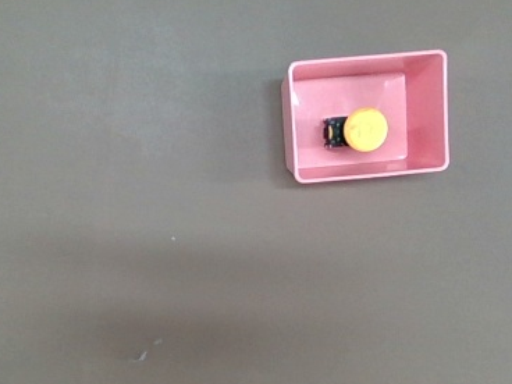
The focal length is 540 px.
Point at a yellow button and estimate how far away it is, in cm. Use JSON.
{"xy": [365, 125], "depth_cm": 47.7}
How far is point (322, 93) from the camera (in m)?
0.547
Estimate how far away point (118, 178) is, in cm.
55.7
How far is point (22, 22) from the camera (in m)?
0.532
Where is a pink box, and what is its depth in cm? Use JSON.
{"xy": [401, 84], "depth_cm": 54.7}
